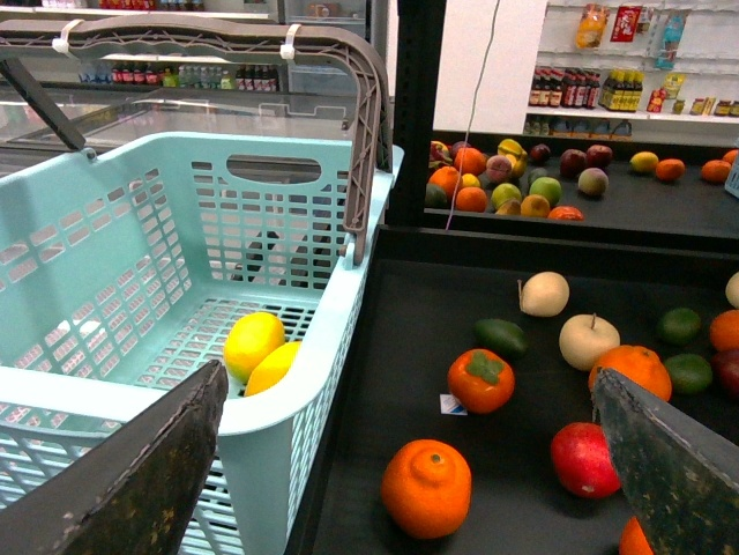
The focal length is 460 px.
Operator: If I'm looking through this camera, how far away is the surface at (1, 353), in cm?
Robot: 32.1 cm
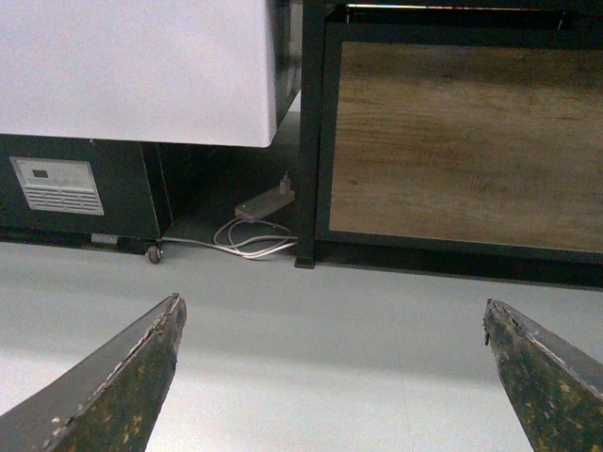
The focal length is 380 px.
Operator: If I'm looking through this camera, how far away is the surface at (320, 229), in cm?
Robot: 93.3 cm
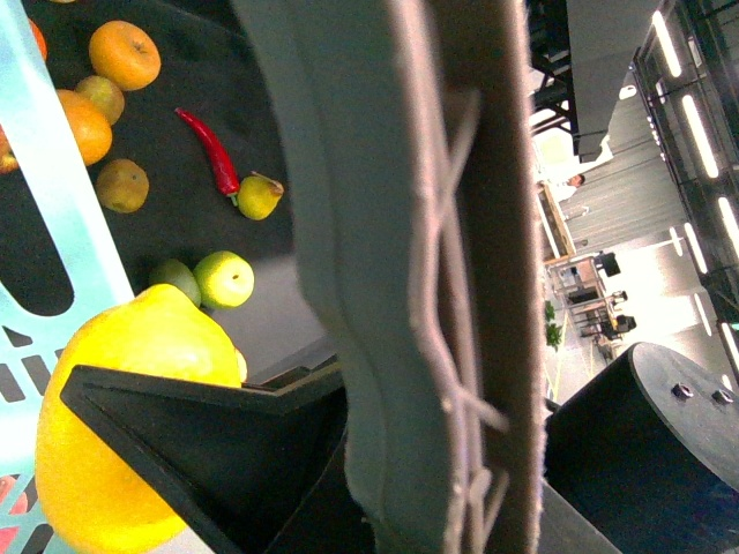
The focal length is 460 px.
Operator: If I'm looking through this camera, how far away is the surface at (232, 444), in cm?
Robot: 11.4 cm
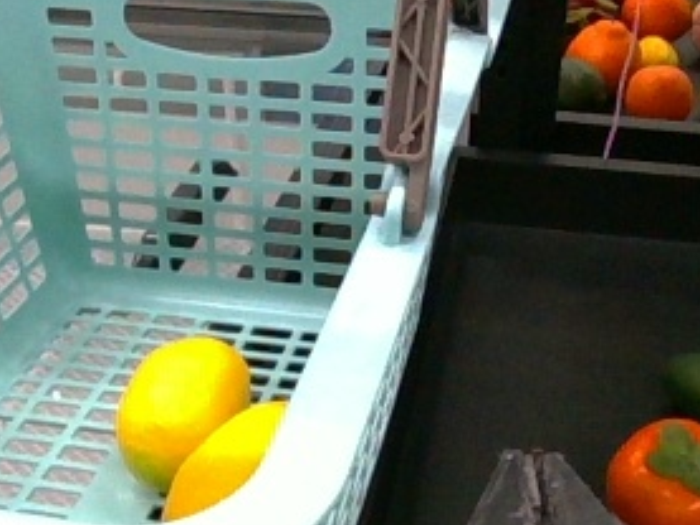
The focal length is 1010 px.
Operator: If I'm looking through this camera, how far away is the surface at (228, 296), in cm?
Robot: 55.9 cm
